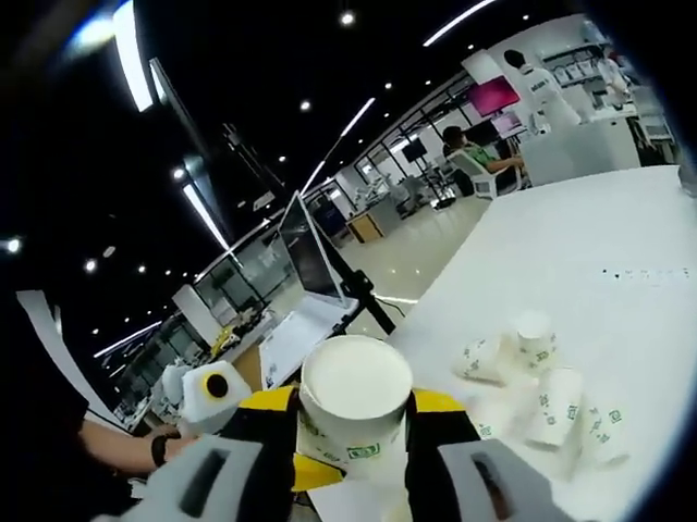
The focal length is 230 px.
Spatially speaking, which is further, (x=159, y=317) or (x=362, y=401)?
(x=159, y=317)

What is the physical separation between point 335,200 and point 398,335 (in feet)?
17.245

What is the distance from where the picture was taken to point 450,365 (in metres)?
0.359

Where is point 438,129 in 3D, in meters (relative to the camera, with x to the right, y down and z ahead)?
(1.938, -3.277, 3.981)

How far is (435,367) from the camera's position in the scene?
382 mm

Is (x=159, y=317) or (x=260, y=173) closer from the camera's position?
(x=260, y=173)

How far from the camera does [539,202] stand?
55.3cm

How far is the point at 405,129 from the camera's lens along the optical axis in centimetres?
449.4

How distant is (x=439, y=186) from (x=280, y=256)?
160.24 inches

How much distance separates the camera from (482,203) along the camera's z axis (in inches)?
108.90

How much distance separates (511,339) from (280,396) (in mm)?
310

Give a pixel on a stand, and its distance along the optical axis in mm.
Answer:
(378, 313), 630 mm

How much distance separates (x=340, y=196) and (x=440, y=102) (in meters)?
3.331

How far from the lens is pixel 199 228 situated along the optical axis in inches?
162.12

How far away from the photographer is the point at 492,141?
9.084 feet

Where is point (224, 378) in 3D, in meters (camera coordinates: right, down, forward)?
(-0.116, 0.094, 0.174)

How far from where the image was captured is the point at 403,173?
16.382 feet

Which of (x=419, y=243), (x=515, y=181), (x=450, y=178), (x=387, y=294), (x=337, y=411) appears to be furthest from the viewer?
(x=450, y=178)
